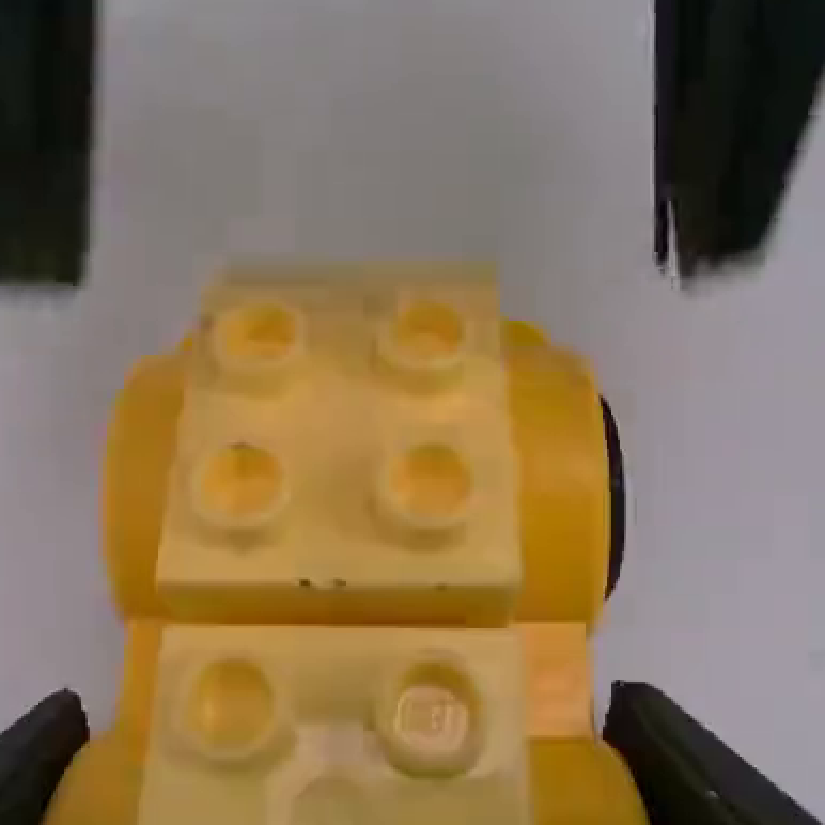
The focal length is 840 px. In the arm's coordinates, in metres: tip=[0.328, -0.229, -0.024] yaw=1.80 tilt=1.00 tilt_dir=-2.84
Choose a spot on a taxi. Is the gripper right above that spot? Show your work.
Taxi: at (565, 467)
Going straight down, the gripper lands at: (351, 734)
Gap right in the image ≈ 0.025 m
Gap up in the image ≈ 0.022 m
Image right, in the arm's axes = (cos(yaw), sin(yaw)) = (cos(1.80), sin(1.80)) = (-0.227, 0.974)
Image up, in the arm's axes = (-sin(yaw), cos(yaw)) = (-0.974, -0.227)
Move = gap right × image right + gap up × image up = 0.025 × (-0.227, 0.974) + 0.022 × (-0.974, -0.227) = (-0.027, 0.019) m
New position = tip + move = (0.328, -0.229) + (-0.027, 0.019) = (0.301, -0.210) m
Length of the move = √((-0.027)² + 0.019²) = 0.033 m
Lined up (within 0.02 m)? 0.033 ≥ 0.02, so no
